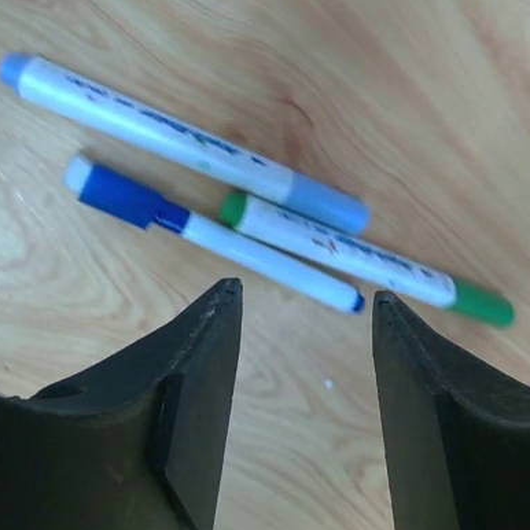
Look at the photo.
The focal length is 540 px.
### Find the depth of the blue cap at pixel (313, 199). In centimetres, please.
18.3

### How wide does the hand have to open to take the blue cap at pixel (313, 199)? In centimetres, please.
1.2

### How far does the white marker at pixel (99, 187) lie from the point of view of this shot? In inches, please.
6.4

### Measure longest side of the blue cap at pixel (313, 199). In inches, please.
1.2

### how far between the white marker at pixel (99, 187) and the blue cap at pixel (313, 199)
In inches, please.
2.7

